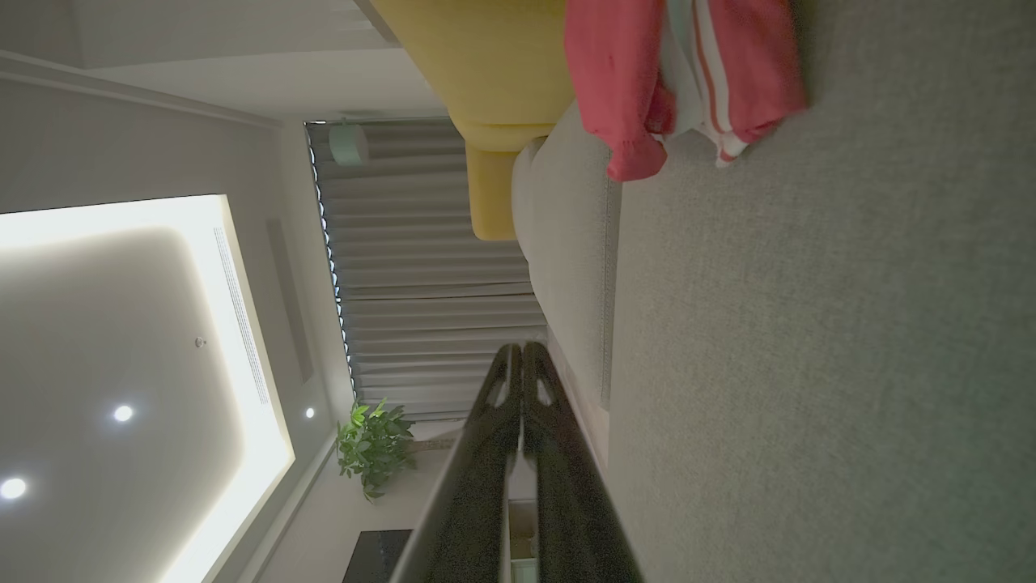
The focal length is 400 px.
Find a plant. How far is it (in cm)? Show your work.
Pixel: (375, 438)
Edges: (337, 456), (409, 446)
Size in pixels = √((409 - 337)² + (456 - 446)²) = 73 px
True size ≈ 58.7 cm
Depth = focal length · true size / size in pixels = 400 · 58.7 / 73 = 321.6 cm
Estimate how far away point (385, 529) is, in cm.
293.8
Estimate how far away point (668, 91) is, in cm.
17.1
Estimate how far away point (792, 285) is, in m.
0.145
